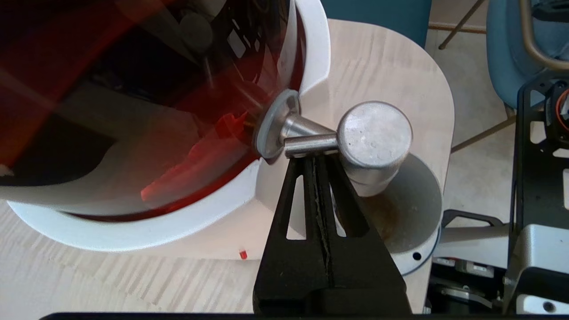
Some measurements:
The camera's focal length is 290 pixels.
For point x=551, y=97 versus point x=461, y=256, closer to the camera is point x=551, y=97.
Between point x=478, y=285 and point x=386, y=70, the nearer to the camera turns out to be point x=386, y=70.
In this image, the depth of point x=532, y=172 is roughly 0.379 metres.
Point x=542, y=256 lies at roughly 0.335 metres from the camera.
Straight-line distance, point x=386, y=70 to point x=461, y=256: 0.630 metres.
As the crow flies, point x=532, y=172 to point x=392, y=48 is 0.249 metres.
